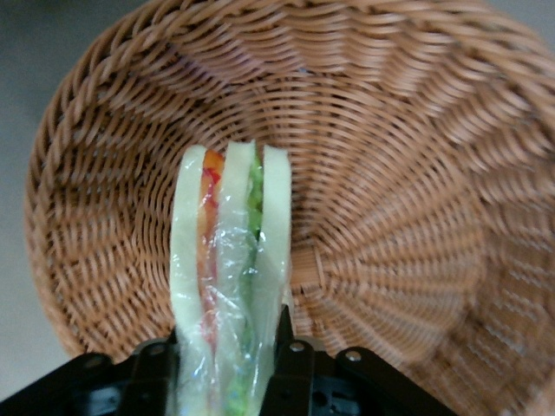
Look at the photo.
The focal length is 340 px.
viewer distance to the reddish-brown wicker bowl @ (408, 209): 19.8 cm
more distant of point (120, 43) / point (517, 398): Point (517, 398)
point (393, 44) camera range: 15.1 cm
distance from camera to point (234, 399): 12.1 cm
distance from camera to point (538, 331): 17.7 cm
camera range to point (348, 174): 19.7 cm
